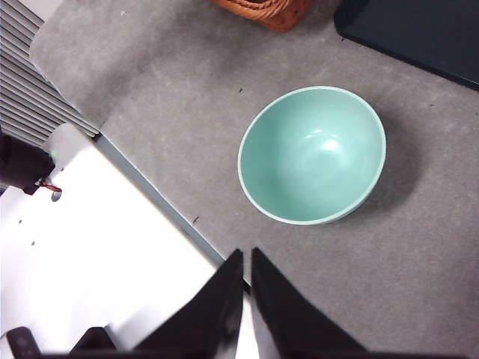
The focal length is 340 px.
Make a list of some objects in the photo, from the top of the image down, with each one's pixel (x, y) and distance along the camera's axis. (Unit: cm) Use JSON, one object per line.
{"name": "black tray", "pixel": [441, 37], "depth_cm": 31.0}
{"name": "mint green bowl", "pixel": [313, 155], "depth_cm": 32.5}

